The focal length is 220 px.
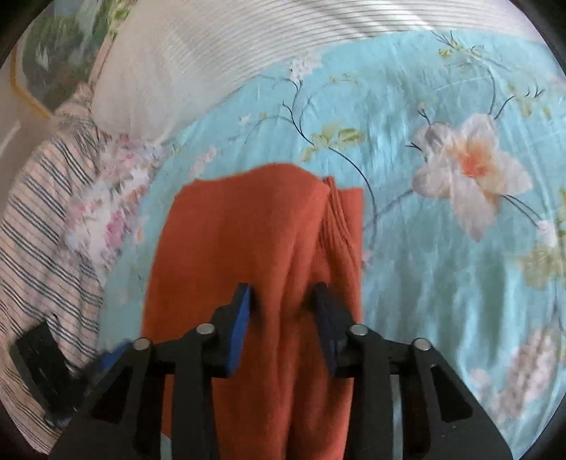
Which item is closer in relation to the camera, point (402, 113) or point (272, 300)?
point (272, 300)

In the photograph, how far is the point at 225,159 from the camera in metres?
0.352

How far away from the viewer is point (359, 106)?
23.4 cm

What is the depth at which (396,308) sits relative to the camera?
5.28 inches

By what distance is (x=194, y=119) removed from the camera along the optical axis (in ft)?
1.571

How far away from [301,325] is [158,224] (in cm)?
41.9

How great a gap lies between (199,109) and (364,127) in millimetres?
418

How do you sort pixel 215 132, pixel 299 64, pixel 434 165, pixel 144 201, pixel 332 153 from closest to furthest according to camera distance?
1. pixel 434 165
2. pixel 332 153
3. pixel 299 64
4. pixel 215 132
5. pixel 144 201

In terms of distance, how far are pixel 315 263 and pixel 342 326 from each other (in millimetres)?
58

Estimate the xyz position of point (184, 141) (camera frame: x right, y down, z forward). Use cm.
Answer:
(-25.0, -24.1, 49.5)

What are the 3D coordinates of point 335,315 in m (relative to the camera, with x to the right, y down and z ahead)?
(0.024, 0.035, 0.088)

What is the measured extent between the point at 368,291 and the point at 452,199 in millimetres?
107

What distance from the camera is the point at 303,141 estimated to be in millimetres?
263

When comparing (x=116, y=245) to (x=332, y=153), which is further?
(x=116, y=245)

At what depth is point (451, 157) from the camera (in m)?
0.148

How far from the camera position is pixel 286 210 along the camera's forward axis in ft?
0.472

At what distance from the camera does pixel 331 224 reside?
0.145 meters
